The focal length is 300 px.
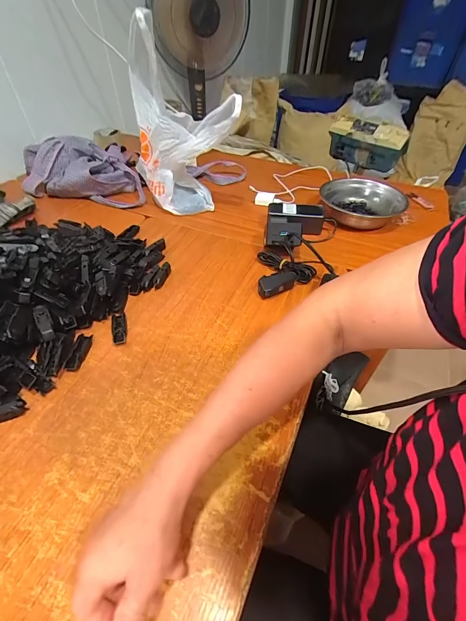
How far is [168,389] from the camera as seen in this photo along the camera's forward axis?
0.43 m

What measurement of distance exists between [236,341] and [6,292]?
37.5 centimetres

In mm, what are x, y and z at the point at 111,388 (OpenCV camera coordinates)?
(-175, 113, 429)

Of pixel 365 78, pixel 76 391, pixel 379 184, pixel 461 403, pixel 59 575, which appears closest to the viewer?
pixel 461 403

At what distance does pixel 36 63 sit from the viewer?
0.94m

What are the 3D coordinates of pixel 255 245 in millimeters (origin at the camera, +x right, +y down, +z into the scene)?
(49, -146, 666)

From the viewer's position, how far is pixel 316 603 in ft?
1.15

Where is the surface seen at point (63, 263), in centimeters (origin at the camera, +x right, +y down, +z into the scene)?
(-29.5, -8.1, 51.9)

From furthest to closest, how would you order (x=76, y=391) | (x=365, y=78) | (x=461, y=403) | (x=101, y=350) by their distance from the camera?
(x=365, y=78) > (x=101, y=350) > (x=76, y=391) > (x=461, y=403)

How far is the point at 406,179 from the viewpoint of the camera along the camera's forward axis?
202.6 cm

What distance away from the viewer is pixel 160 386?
1.416 ft

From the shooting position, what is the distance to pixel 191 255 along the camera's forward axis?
638 mm

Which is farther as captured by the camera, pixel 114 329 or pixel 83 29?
pixel 83 29

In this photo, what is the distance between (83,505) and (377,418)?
2.289ft

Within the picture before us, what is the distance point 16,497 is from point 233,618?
0.860 ft

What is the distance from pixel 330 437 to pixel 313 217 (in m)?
0.46

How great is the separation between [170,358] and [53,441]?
0.597 feet

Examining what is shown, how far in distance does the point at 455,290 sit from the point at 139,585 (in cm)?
31.2

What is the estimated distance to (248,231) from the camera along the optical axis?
0.71 m

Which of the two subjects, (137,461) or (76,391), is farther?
(76,391)

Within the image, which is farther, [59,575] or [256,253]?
[256,253]

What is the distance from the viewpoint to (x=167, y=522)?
0.23 meters

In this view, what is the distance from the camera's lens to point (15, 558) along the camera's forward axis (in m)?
0.30
